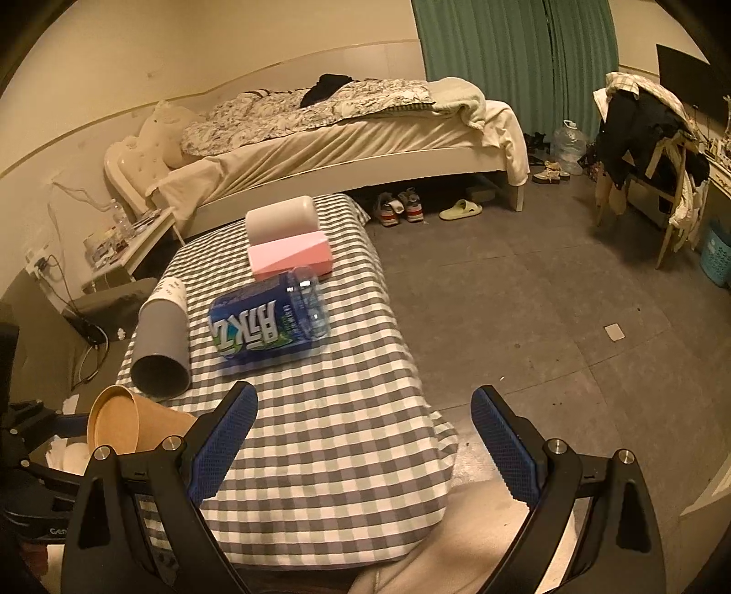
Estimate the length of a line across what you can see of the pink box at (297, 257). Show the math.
Real span ≈ 9.4 cm
Opposite edges: (251, 268), (330, 250)
Span in pixels = √((330 − 251)² + (268 − 250)²) = 81 px
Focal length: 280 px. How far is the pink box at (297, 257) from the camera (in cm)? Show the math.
Depth = focal length × real span / span in pixels = 280 × 9.4 / 81 = 32.5 cm
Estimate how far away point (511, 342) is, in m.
0.82
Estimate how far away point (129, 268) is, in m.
0.81
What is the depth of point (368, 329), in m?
0.28
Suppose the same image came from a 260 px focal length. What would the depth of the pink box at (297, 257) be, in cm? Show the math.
Depth = focal length × real span / span in pixels = 260 × 9.4 / 81 = 30.2 cm
